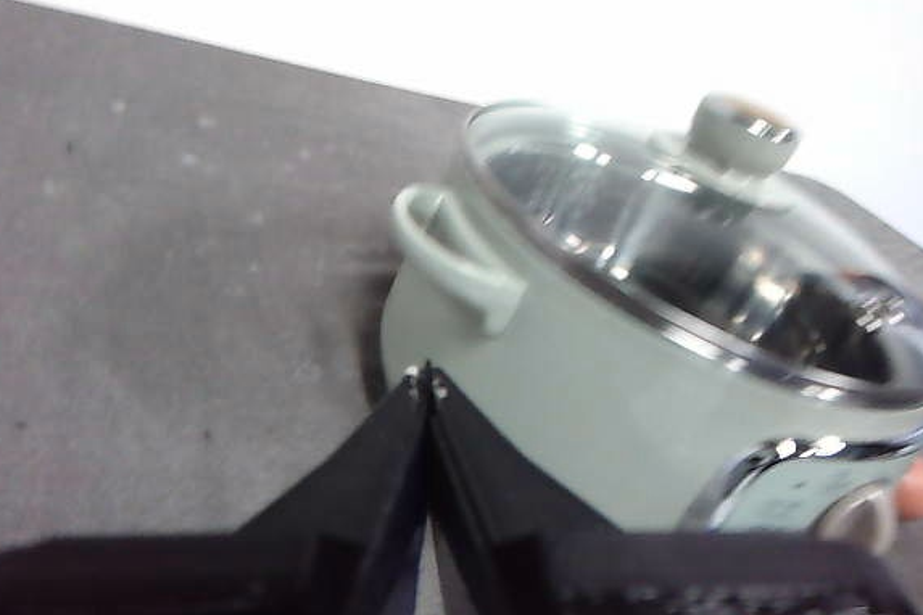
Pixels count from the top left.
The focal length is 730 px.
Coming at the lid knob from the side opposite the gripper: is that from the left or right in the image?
right
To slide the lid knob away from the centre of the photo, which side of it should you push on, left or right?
left
